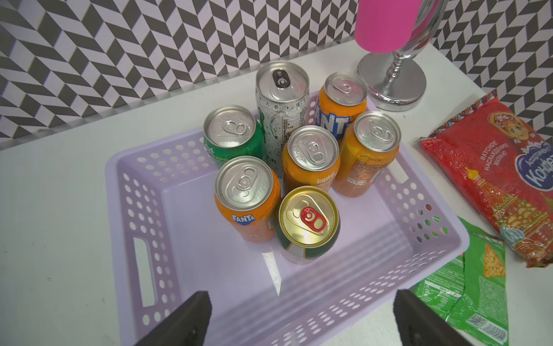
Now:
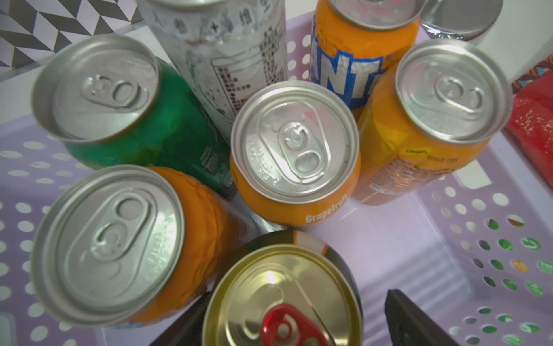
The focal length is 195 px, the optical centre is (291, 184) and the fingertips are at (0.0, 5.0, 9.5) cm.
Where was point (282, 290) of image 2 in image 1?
[308, 203]
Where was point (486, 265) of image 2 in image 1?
[415, 229]
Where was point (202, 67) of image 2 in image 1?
[278, 119]
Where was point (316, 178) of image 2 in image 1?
[321, 163]
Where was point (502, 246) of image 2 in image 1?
[419, 213]
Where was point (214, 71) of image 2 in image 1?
[281, 121]
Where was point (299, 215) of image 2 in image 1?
[314, 178]
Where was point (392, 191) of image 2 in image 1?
[358, 181]
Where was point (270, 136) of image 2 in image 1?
[302, 146]
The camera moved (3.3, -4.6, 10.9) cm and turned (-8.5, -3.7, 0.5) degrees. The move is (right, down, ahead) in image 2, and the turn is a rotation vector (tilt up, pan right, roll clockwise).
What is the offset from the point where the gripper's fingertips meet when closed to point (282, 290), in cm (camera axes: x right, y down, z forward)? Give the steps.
In image 1: (308, 203)
Lens distortion: small
Without the rotation = (308, 203) rotated by (8.5, 3.7, -0.5) degrees = (321, 174)
Disparity in y = 174 − 290 = -116 px
Pixels from centre = 174 − 184 = -10 px
Depth = (focal length × move down − pixels from centre × move ahead) / disparity = (195 × (-4.6) − (-10) × 10.9) / (-116) = (-897 − (-109)) / (-116) = -788 / (-116) = 6.8 cm
Right of the camera ≈ -0.3 cm
Down from the camera ≈ 3.5 cm
From the fingertips = (right, down, depth) − fingertips = (-0.3, 3.5, 6.8) − (0.0, 5.0, 9.5) = (-0.3, -1.5, -2.7) cm
If I closed now, would that point be between the fingertips? no
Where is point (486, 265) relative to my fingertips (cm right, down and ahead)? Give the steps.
In image 1: (415, 229)
Lens distortion: small
Without the rotation = (415, 229) rotated by (8.5, 3.7, -0.5) degrees = (431, 199)
Disparity in y = 199 − 265 = -66 px
Pixels from centre = 199 − 184 = 15 px
Depth = (focal length × move down − pixels from centre × move ahead) / disparity = (195 × (-4.6) − 15 × 10.9) / (-66) = (-897 − 163.5) / (-66) = -1060.5 / (-66) = 16.1 cm
Right of the camera ≈ 16.1 cm
Down from the camera ≈ 6.2 cm
From the fingertips = (right, down, depth) − fingertips = (16.1, 6.2, 16.1) − (0.0, 5.0, 9.5) = (16.1, 1.2, 6.6) cm
If I closed now, would that point be between the fingertips? no
